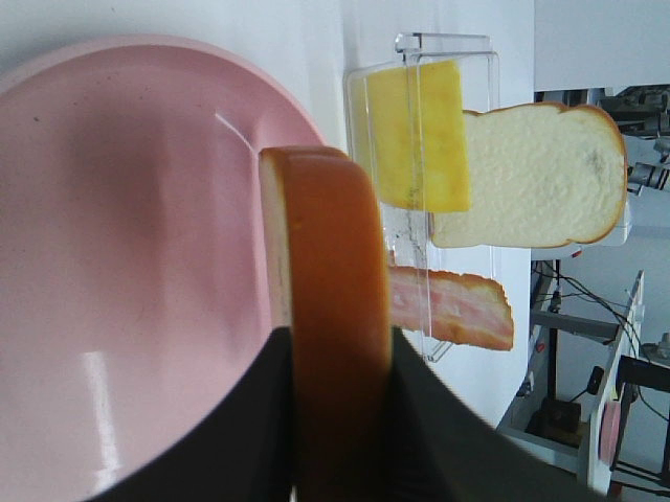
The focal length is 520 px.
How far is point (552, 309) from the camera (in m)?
3.058
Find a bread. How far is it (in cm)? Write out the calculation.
Pixel: (548, 161)
Edges: (528, 247), (530, 105)
Size in the image = sqrt((530 - 528)**2 + (247 - 105)**2) = 142 px
Physical size ~ 10.1 cm
Distance from the camera = focal length * physical size / size in the image = 520 * 10.1 / 142 = 37.0 cm
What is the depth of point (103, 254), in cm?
18.9
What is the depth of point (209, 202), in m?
0.226
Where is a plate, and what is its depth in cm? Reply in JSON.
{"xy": [136, 303], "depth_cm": 20.3}
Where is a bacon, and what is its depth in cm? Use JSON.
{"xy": [471, 311], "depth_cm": 29.2}
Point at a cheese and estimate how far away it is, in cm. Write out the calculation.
Pixel: (415, 101)
Edges: (405, 67), (415, 208)
Size in the image = sqrt((415 - 405)**2 + (208 - 67)**2) = 141 px
Physical size ~ 7.8 cm
Distance from the camera = focal length * physical size / size in the image = 520 * 7.8 / 141 = 28.8 cm
